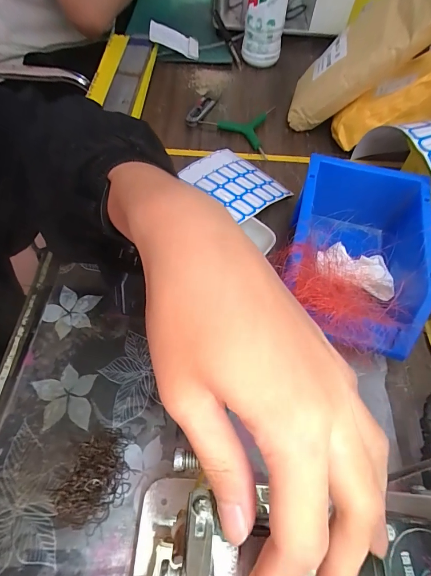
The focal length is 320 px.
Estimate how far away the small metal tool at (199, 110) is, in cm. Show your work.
Edges: (210, 97), (188, 126)
True span across the view ~ 5.5 cm
Apparent span = sqrt((210 - 188)**2 + (126 - 97)**2) = 36 px
Depth = focal length * true span / apparent span = 320 * 5.5 / 36 = 48.9 cm
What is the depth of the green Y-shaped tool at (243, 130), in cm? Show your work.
Edges: (201, 122), (264, 122)
True span across the view ~ 9.3 cm
Apparent span = 264 - 201 = 63 px
Depth = focal length * true span / apparent span = 320 * 9.3 / 63 = 47.2 cm
